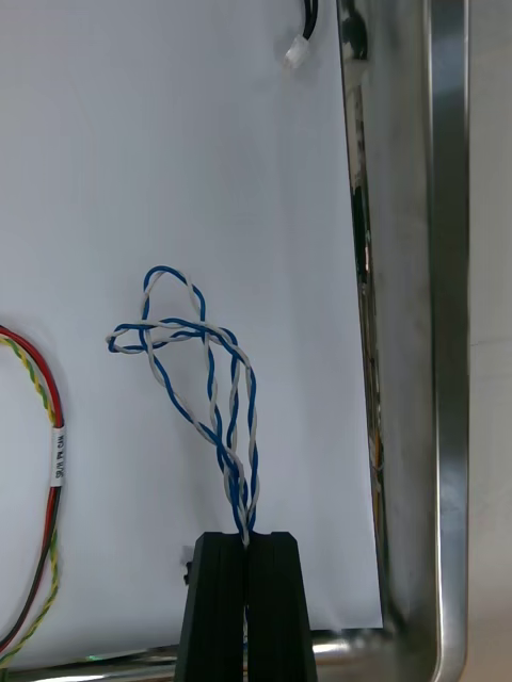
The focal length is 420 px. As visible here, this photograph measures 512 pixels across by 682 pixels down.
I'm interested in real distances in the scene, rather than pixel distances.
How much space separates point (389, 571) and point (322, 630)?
42 mm

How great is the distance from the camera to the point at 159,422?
0.153 meters

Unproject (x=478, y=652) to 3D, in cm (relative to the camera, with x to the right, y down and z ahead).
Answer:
(10.6, 14.3, 19.1)

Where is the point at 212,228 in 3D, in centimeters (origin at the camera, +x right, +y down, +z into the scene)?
(-1.1, -3.6, 13.6)

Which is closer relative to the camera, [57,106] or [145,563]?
[57,106]

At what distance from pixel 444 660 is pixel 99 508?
13.7 centimetres

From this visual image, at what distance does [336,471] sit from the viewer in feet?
0.532

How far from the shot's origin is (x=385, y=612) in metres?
0.175

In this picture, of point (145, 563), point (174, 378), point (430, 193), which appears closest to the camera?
point (430, 193)

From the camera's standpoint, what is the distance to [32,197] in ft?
0.430

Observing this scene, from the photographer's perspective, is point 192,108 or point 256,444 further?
point 256,444

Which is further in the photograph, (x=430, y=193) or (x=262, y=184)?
(x=262, y=184)

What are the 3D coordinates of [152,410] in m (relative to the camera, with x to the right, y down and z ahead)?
(-0.034, 0.025, 0.152)

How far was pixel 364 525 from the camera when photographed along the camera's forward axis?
0.555 feet

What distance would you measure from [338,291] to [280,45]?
7.7cm

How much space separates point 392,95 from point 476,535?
0.558ft

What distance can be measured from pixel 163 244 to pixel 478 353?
4.67 inches

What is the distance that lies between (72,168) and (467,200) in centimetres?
11.5

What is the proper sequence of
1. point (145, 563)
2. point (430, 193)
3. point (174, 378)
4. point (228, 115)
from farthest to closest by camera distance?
point (145, 563) → point (174, 378) → point (228, 115) → point (430, 193)

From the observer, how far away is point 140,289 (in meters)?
0.140

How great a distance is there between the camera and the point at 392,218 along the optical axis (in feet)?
0.408

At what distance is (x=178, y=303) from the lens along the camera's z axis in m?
0.142

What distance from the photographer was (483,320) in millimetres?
150
